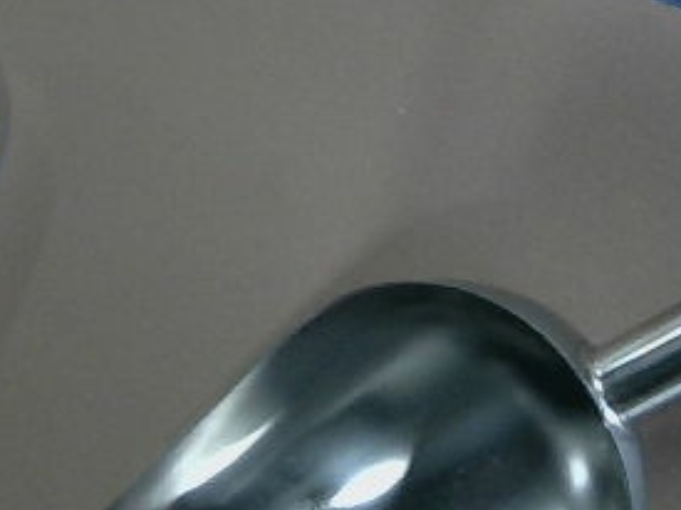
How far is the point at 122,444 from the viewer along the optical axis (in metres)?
0.335

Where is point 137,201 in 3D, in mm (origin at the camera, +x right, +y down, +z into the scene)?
(-56, -15, 332)

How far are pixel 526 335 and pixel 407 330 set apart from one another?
2.9cm

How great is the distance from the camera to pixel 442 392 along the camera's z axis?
10.87 inches

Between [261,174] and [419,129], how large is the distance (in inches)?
1.83

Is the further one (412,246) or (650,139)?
(412,246)

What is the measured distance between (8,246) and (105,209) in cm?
3.2

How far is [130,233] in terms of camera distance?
1.092 feet

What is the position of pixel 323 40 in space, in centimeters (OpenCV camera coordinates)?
(-0.5, -5.8, 31.2)

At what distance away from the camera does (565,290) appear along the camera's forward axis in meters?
0.291

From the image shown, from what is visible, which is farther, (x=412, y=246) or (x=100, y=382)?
(x=100, y=382)

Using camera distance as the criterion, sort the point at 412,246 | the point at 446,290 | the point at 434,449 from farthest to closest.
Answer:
the point at 412,246 → the point at 434,449 → the point at 446,290

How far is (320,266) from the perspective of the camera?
31.4 centimetres

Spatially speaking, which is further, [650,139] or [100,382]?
[100,382]

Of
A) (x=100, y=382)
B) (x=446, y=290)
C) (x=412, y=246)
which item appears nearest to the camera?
(x=446, y=290)

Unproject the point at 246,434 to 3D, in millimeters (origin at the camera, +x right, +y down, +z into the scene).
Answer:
(-23, 44, 294)

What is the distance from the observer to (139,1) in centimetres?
33.1

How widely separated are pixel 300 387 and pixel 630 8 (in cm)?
12.6

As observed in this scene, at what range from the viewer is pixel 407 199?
12.02 inches

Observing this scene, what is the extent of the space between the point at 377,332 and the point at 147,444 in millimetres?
92

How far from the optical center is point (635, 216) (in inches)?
11.19

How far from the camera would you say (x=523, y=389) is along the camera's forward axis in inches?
10.62

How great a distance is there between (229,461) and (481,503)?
0.065 m
